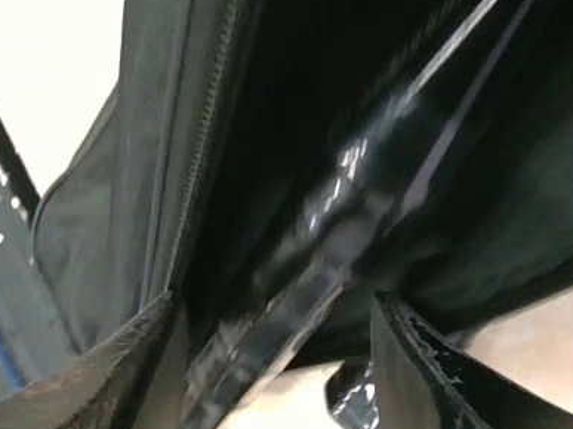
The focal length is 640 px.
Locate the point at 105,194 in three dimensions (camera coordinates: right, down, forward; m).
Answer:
(-0.069, -0.008, 0.247)

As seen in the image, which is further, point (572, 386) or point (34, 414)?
point (572, 386)

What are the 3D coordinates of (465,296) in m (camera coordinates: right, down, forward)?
(0.048, 0.022, 0.172)

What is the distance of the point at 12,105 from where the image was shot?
0.844 feet

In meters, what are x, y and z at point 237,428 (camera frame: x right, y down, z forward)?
(-0.019, 0.084, 0.251)

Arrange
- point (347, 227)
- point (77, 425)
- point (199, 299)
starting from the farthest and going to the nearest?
point (199, 299) > point (347, 227) > point (77, 425)

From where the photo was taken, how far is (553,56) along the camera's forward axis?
143 mm

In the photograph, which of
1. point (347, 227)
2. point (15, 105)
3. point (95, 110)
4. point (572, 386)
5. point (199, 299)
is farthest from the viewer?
point (15, 105)

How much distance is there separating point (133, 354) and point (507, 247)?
4.06 inches

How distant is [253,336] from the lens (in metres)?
0.14

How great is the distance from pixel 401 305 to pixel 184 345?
4.6cm

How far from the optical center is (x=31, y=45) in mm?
242

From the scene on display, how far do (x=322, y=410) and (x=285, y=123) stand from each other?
12.8 centimetres

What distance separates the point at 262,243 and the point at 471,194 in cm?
5.6

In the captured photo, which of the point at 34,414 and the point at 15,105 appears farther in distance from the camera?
the point at 15,105

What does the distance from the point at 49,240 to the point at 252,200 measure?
0.16 metres

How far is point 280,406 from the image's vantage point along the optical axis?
236mm

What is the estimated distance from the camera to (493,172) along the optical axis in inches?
6.16

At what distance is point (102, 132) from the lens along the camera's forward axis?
9.32 inches

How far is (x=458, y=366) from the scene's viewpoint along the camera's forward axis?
0.10m

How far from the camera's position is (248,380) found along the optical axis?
153 millimetres

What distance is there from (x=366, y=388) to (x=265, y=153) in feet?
0.27

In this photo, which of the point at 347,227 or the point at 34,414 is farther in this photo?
the point at 347,227
